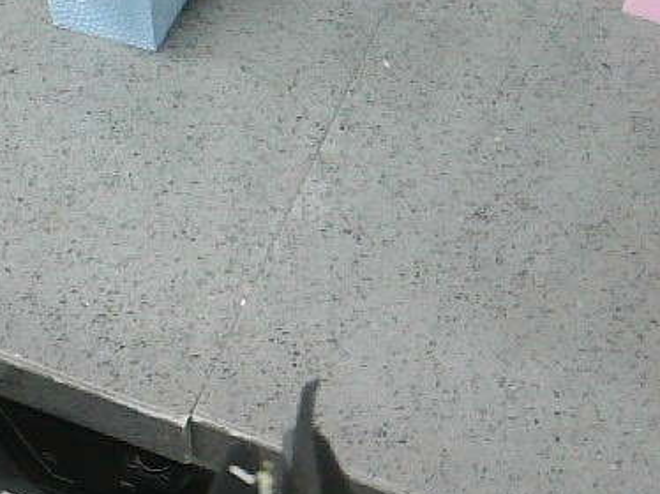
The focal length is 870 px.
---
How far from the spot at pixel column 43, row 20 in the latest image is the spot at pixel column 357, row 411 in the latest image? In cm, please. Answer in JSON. {"value_cm": 28.2}
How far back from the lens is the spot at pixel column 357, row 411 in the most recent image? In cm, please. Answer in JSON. {"value_cm": 34.3}
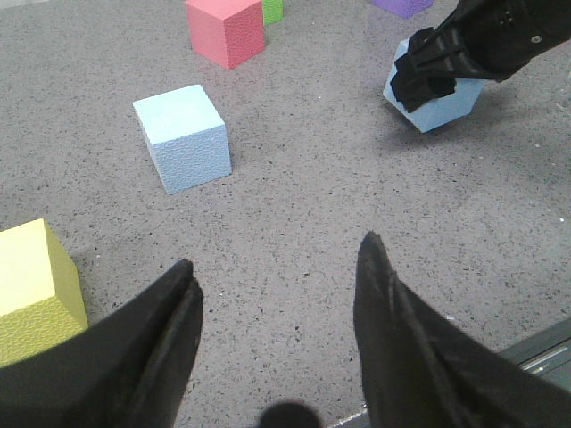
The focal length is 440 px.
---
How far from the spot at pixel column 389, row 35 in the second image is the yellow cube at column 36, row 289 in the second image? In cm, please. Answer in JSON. {"value_cm": 47.4}
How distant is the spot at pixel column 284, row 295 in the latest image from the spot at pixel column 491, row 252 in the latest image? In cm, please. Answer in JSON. {"value_cm": 16.1}
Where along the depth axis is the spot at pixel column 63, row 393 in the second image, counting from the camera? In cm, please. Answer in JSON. {"value_cm": 6.0}
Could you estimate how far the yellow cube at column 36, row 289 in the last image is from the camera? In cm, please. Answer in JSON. {"value_cm": 24.9}
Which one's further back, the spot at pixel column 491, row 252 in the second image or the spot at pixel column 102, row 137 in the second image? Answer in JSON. {"value": "spot at pixel column 102, row 137 in the second image"}
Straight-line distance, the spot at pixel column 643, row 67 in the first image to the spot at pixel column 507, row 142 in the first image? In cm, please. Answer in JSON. {"value_cm": 9.9}
